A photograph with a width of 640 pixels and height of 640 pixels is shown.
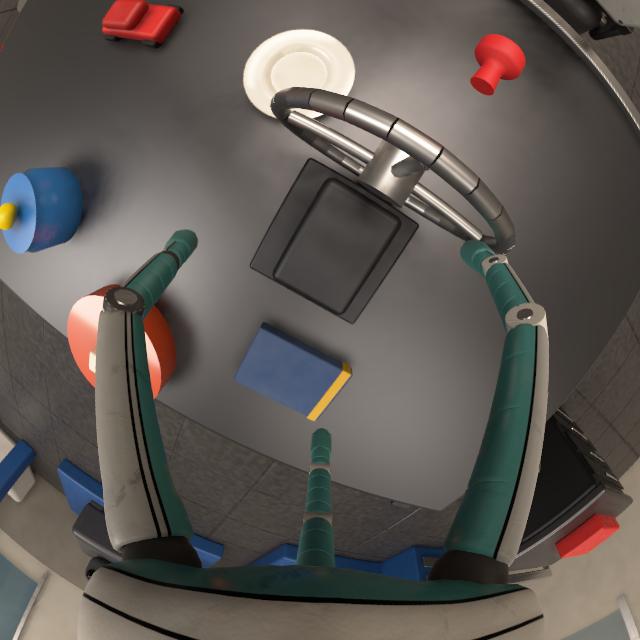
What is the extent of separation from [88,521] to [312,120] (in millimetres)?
3464

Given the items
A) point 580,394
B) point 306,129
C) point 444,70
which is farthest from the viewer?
point 580,394

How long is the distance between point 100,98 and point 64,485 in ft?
11.90

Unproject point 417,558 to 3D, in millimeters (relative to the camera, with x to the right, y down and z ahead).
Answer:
(906, 2216, 2009)

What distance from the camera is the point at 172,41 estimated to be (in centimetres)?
21.6

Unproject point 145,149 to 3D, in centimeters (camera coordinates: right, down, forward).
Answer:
(-21.4, -20.9, 27.6)

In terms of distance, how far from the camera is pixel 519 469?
4.2 centimetres

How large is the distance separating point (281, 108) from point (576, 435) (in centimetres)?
168.2

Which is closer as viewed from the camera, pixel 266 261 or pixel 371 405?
pixel 266 261

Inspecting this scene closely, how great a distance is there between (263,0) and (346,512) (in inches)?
97.70

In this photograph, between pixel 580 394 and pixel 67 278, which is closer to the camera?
pixel 67 278

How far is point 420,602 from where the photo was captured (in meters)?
0.02

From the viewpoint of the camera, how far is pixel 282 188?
297 millimetres

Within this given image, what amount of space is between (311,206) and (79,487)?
3.36m

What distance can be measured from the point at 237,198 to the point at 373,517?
7.737 ft

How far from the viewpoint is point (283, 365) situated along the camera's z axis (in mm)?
361

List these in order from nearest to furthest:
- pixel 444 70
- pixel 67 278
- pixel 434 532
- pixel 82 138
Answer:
pixel 444 70 → pixel 82 138 → pixel 67 278 → pixel 434 532

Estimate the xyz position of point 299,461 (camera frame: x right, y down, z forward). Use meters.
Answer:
(-0.035, 0.241, 0.462)

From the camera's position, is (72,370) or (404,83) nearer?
(404,83)

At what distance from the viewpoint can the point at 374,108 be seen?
0.309 feet

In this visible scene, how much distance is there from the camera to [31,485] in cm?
215.1

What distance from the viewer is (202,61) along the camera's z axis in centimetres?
23.2

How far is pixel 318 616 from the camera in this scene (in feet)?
0.05
